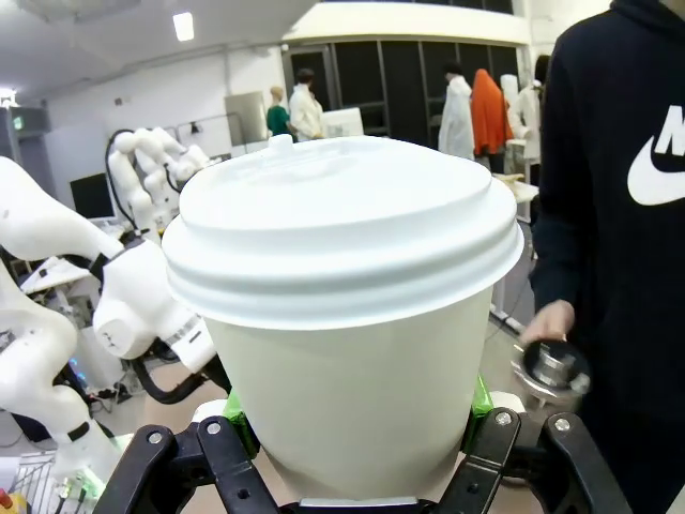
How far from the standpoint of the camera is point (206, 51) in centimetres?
526.2

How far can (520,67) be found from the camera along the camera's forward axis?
658.4 centimetres

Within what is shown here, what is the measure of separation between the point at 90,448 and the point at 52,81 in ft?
18.023

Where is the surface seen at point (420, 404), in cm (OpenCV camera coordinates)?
(1.7, 3.0, 7.9)

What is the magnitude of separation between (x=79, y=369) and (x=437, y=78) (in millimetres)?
6744

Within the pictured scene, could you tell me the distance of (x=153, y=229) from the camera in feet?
6.577

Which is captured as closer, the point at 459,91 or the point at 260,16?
the point at 459,91

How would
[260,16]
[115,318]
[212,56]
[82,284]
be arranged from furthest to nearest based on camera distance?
[212,56] > [260,16] > [82,284] > [115,318]

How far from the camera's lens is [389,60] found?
5.993 m

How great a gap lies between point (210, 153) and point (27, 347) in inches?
226.75

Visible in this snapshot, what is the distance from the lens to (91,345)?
208.0cm

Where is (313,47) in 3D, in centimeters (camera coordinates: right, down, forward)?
(-49.1, -358.4, 576.8)

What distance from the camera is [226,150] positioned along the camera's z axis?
230.31 inches

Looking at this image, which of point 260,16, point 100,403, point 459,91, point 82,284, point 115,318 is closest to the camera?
point 115,318

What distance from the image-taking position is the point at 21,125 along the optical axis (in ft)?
12.814

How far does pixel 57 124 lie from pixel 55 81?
0.936 meters

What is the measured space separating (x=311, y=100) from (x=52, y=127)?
4218 millimetres

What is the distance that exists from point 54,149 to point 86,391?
421.9cm

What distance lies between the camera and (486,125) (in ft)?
13.893

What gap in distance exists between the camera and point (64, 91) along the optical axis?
4.539m

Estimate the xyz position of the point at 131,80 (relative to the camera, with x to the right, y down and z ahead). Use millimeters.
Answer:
(-3266, -2837, 4948)

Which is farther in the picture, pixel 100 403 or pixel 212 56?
pixel 212 56
